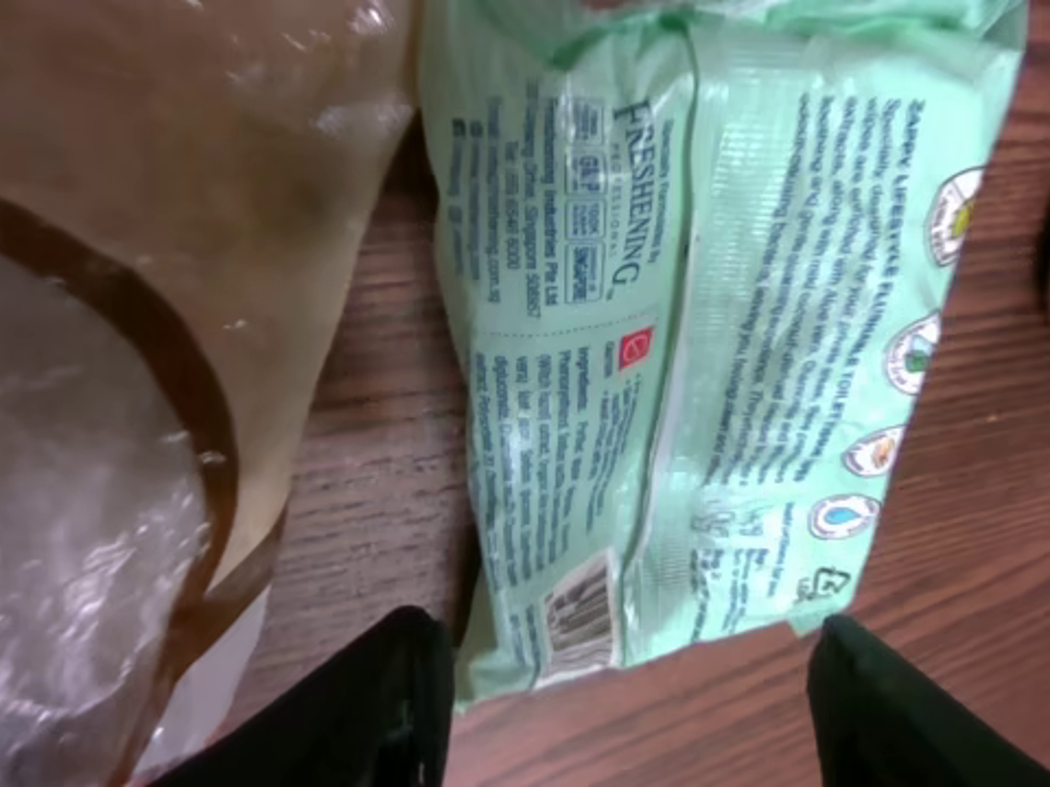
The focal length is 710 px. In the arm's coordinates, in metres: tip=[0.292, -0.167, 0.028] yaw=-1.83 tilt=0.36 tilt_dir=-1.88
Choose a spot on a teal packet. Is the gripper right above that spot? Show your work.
Teal packet: at (707, 156)
Going straight down, the gripper lands at: (576, 554)
Error right in the picture ≈ 0.011 m
Error up in the picture ≈ 0.062 m
Picture right, in the arm's axes = (cos(yaw), sin(yaw)) = (cos(-1.83), sin(-1.83)) = (-0.256, -0.967)
Picture up, in the arm's axes = (-sin(yaw), cos(yaw)) = (0.967, -0.256)
Move = error right · picture right + error up · picture up = 0.011 · (-0.256, -0.967) + 0.062 · (0.967, -0.256) = (0.057, -0.027) m
Target = tip + move = (0.292, -0.167) + (0.057, -0.027) = (0.349, -0.194) m
Distance to move = √(0.057² + (-0.027)²) = 0.063 m
Lined up (within 0.02 m)? 0.063 ≥ 0.02, so no
